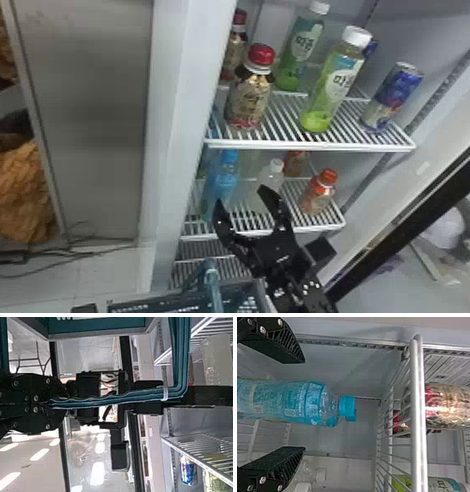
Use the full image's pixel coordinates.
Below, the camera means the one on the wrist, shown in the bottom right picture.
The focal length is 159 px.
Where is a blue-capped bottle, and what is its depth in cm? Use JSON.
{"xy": [290, 403], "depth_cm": 21.2}
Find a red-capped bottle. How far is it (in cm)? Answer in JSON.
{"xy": [456, 405], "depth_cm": 19.9}
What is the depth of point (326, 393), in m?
0.229
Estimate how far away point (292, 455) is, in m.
0.158
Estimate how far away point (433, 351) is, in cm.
24.7
